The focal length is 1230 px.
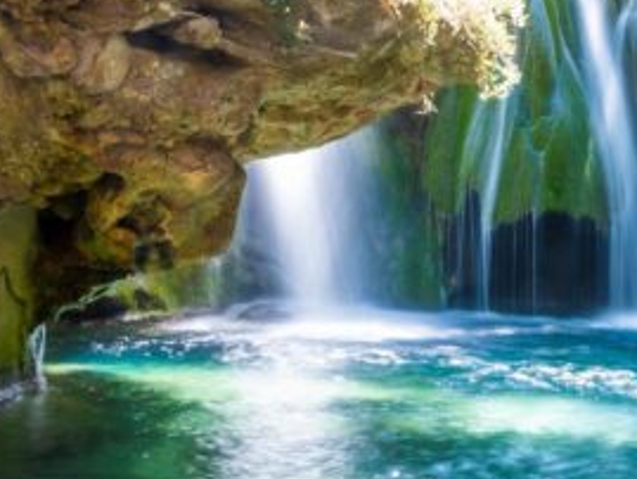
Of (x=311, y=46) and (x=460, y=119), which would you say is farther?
(x=460, y=119)

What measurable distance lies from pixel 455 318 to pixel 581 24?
4102mm

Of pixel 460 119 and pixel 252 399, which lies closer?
pixel 252 399

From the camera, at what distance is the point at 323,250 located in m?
15.8

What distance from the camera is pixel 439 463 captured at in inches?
294

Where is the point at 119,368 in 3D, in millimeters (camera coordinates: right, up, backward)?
(-1705, -1134, -11205)

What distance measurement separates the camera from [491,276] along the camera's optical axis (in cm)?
1547

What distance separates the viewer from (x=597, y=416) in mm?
8707

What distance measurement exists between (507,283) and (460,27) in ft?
28.1

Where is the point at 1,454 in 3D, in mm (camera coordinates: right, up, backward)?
(-1863, -1284, -7762)

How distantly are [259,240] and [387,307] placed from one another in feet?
5.96

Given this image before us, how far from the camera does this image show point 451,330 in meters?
13.6

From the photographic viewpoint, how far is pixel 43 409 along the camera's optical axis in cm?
921

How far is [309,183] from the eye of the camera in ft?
51.9

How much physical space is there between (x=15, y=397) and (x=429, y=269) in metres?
7.12

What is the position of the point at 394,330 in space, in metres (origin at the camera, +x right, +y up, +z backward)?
(0.85, -1.01, -13.66)

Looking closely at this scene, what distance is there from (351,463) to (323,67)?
8.01 ft

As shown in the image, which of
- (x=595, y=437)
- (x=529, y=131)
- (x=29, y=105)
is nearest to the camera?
(x=29, y=105)

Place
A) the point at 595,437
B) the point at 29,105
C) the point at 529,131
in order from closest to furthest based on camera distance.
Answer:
1. the point at 29,105
2. the point at 595,437
3. the point at 529,131

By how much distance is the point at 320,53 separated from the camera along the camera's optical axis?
21.8 ft

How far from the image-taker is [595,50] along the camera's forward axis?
1533cm

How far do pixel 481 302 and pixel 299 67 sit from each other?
362 inches

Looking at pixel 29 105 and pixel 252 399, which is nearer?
pixel 29 105
